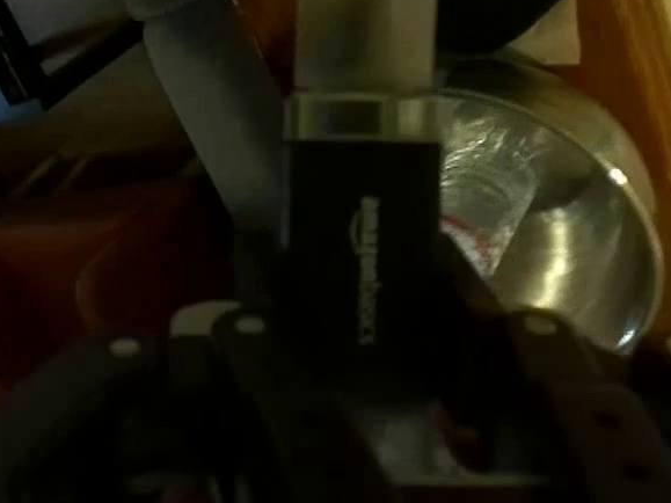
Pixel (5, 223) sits two hundred twenty centimetres from the camera.
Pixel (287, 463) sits nine centimetres from the camera.
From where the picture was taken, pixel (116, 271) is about one hundred seventy-six centimetres away.
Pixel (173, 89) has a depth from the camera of one hundred fifty-two centimetres.
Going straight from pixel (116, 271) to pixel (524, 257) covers one hundred thirty-two centimetres.
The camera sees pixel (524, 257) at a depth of fifty-seven centimetres.
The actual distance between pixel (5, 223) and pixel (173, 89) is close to ninety-three centimetres.
